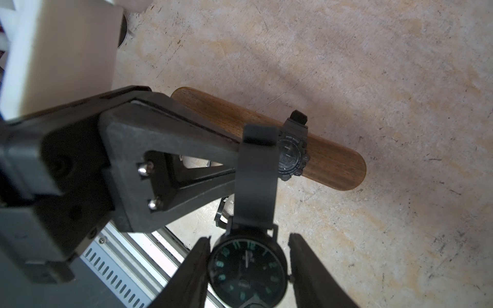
[request] To centre the stand at 333,165 in the shot, which way should the camera pan, right or left?
A) right
B) left
[reply] A
[request] With 12 o'clock as straight ahead, which is closer to the direction of the stand at 333,165 for a viewer at the camera looking where it looks: 3 o'clock or 9 o'clock?
A) 3 o'clock
B) 9 o'clock
[reply] A
